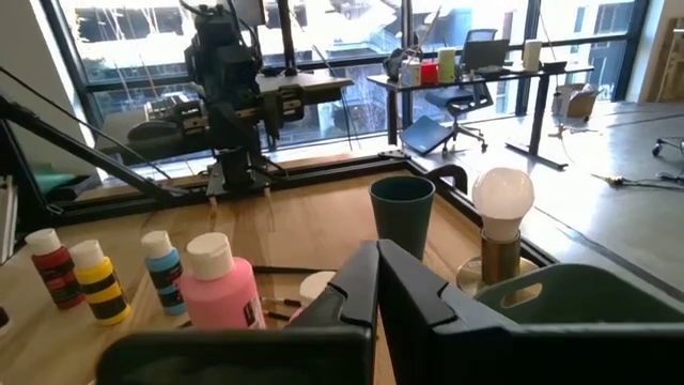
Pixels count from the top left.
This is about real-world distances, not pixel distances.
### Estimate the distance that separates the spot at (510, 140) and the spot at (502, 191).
Around 3.52 metres

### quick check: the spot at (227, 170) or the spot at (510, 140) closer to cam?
The spot at (227, 170)

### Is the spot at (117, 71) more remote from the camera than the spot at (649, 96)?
Nope

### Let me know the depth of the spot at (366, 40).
Around 3.56 metres

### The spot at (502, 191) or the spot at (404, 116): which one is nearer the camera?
The spot at (502, 191)

